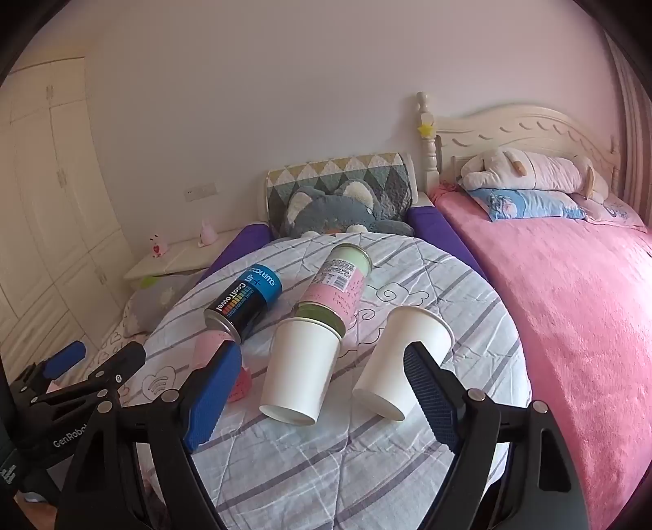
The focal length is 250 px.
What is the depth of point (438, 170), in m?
1.077
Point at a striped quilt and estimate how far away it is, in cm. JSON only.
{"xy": [354, 470], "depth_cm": 16.1}
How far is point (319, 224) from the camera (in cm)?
98.2
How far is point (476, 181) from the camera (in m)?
0.873
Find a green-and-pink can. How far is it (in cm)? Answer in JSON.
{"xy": [331, 299], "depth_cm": 27.1}
